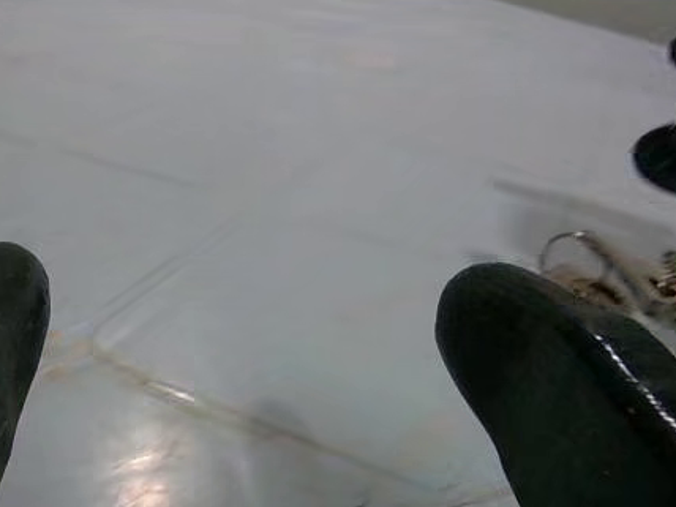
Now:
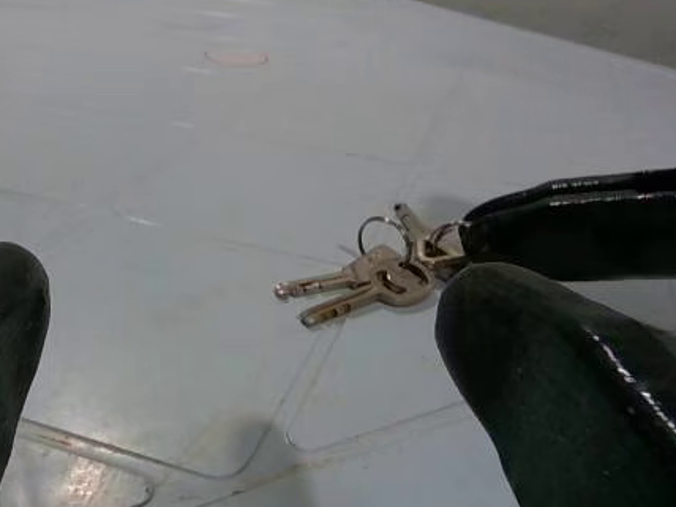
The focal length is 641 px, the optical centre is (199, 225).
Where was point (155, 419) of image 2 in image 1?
[356, 421]
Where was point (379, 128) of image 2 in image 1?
[534, 142]
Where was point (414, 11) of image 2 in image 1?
[544, 24]
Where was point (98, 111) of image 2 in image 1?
[242, 107]
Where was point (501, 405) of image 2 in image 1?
on the gripper
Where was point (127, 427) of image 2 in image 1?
[329, 426]
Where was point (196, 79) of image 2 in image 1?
[333, 81]
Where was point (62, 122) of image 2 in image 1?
[208, 115]
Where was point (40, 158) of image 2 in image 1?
[193, 150]
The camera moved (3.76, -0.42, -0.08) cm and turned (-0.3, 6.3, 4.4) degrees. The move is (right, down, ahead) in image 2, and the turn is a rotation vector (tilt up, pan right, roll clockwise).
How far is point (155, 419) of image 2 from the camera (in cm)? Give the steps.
In image 1: (356, 421)
Lens distortion: small
Corrected for the turn = (356, 421) rotated by (0.3, -6.3, -4.4) degrees = (297, 403)
Parallax in x = 297 - 155 = 142 px
Pixels from centre = 297 - 199 = 98 px
Depth = (focal length · move right - pixels from centre · move ahead) / parallax = (641 · 3.76 - 98 · (-0.08)) / 142 = (2410.16 - (-7.84)) / 142 = 2418 / 142 = 17.0 cm
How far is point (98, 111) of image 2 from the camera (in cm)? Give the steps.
In image 1: (242, 107)
Lens distortion: small
Corrected for the turn = (242, 107) rotated by (0.3, -6.3, -4.4) degrees = (162, 103)
Parallax in x = 162 - 98 = 64 px
Pixels from centre = 162 - 199 = -37 px
Depth = (focal length · move right - pixels from centre · move ahead) / parallax = (641 · 3.76 - (-37) · (-0.08)) / 64 = (2410.16 - 2.96) / 64 = 2407.2 / 64 = 37.6 cm
